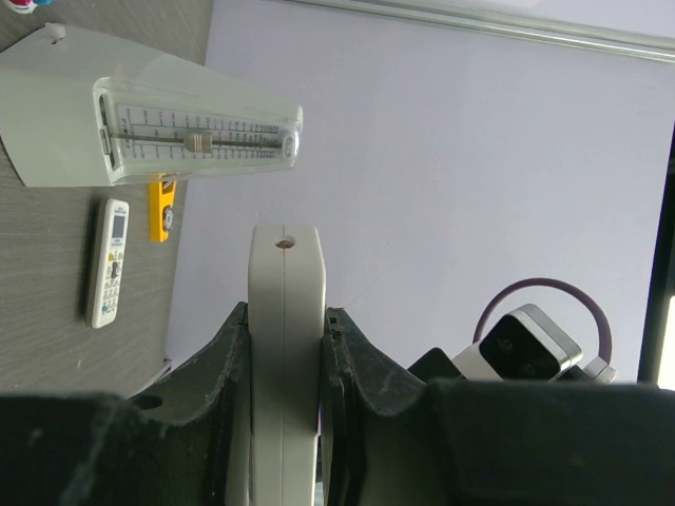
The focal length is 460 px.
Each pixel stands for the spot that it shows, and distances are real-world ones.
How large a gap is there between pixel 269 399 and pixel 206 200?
76.3 cm

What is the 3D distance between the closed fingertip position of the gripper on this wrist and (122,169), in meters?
0.246

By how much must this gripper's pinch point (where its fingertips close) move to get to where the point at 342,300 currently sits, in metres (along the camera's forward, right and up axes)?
(0.727, 0.022, -0.073)

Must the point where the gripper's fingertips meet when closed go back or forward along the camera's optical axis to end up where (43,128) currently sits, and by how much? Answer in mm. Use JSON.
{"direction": "forward", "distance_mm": 135}

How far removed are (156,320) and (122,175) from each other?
0.443m

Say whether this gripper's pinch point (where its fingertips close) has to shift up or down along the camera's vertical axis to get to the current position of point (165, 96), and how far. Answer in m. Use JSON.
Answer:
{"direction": "up", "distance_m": 0.125}

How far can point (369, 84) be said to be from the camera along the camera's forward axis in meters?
0.872

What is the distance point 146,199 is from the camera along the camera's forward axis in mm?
594

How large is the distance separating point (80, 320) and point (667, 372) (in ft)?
8.263

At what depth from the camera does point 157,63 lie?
31.8cm

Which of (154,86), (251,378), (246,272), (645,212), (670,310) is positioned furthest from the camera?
(670,310)

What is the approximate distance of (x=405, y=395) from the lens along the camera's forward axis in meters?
0.076

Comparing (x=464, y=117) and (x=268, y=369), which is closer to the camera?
(x=268, y=369)

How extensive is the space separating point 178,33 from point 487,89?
573 mm

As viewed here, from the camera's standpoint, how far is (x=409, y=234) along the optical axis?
34.80 inches

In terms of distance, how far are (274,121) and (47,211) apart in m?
0.205

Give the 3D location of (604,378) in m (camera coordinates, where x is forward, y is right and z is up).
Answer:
(0.265, 0.149, -0.071)

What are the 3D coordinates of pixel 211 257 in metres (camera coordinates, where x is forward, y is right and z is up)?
(0.845, -0.239, -0.009)

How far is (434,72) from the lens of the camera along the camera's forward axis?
2.893 ft

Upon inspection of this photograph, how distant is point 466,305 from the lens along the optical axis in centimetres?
89.6

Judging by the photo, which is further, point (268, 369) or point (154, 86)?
point (154, 86)

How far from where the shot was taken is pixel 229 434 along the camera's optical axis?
74 mm

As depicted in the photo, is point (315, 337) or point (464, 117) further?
point (464, 117)

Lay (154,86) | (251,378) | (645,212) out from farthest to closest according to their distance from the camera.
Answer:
1. (645,212)
2. (154,86)
3. (251,378)

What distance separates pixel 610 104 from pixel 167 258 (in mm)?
876

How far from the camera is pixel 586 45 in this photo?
89.2 centimetres

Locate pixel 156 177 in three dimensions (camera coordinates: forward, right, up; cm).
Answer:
(34.0, -14.0, 5.8)
